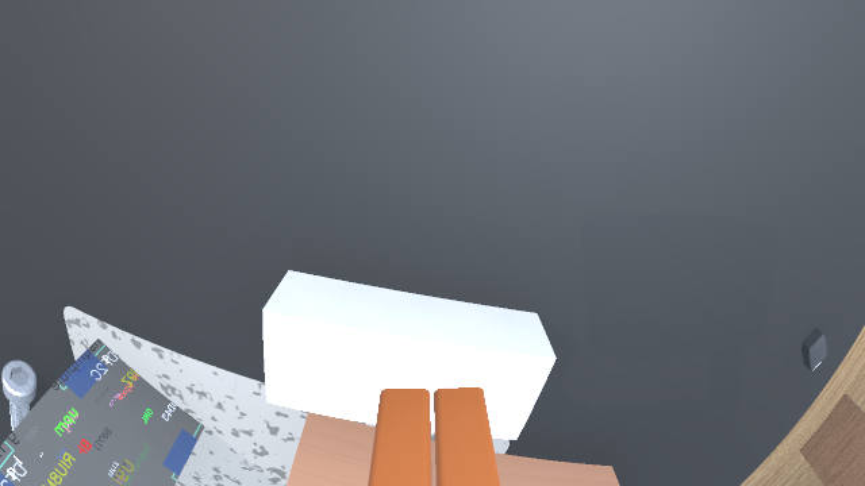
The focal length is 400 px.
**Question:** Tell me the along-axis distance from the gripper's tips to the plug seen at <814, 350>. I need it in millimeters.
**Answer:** 23

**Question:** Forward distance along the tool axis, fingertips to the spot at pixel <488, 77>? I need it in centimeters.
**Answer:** 2.7

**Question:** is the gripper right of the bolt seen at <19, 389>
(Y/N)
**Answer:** Y

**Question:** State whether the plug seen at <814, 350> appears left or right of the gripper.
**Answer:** right

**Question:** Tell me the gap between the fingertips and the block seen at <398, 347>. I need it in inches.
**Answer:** 0.8

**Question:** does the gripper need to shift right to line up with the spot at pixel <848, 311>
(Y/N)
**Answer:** Y

